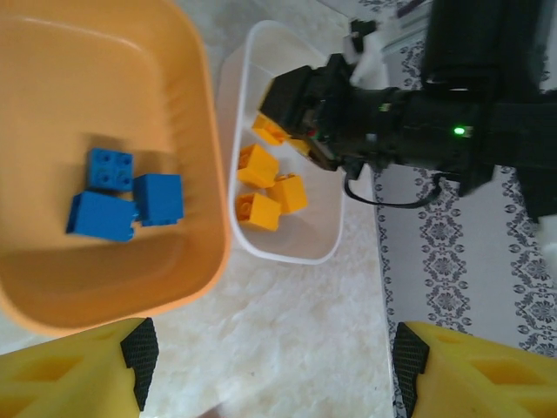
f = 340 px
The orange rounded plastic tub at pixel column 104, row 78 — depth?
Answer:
The depth is 11.4 inches.
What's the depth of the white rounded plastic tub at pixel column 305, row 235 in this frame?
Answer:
The white rounded plastic tub at pixel column 305, row 235 sits about 16.8 inches away.
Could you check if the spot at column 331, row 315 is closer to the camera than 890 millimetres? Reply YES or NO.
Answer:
YES.
